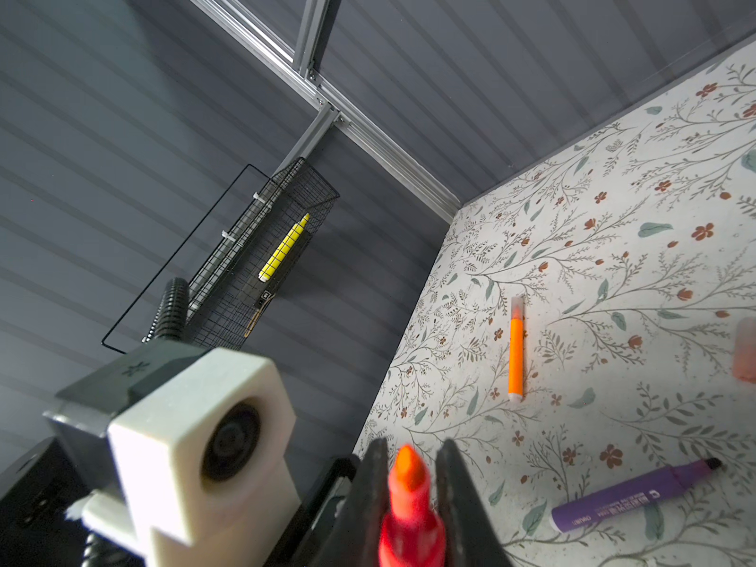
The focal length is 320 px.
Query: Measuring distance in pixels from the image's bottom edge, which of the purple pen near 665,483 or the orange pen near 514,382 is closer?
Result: the purple pen
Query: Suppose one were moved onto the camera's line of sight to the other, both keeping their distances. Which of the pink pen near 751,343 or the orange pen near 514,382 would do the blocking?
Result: the pink pen
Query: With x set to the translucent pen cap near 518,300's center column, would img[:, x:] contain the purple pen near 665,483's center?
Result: yes
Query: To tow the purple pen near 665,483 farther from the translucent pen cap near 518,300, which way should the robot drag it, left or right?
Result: right
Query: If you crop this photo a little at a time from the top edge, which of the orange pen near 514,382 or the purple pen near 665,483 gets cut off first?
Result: the orange pen
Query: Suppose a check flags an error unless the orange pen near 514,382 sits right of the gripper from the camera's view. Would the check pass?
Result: yes
